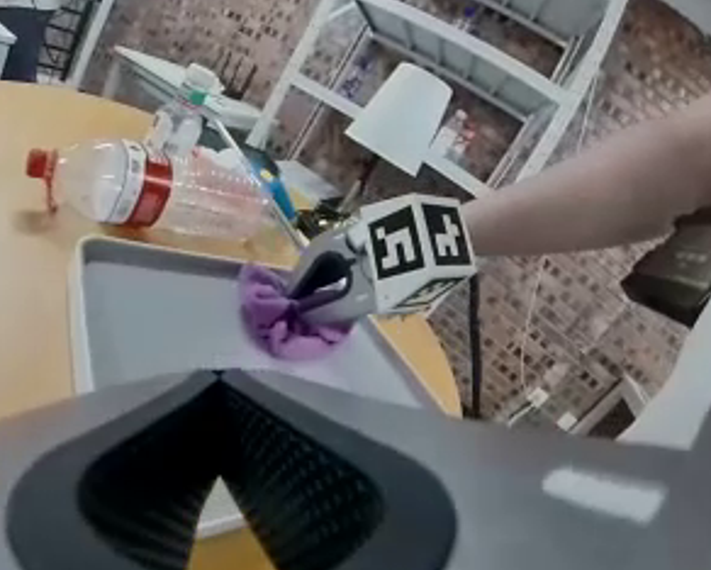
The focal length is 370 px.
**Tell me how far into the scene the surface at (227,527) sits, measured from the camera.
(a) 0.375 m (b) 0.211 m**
(b)

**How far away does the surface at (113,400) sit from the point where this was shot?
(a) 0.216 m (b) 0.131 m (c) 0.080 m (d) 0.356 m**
(c)

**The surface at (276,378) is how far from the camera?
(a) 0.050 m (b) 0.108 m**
(b)

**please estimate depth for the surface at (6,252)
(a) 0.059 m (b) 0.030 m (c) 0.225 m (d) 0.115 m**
(c)

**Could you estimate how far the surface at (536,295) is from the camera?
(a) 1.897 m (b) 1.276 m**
(a)

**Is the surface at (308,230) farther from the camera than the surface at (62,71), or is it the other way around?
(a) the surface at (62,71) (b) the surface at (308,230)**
(a)

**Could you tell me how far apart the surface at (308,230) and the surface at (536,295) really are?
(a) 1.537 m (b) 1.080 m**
(a)

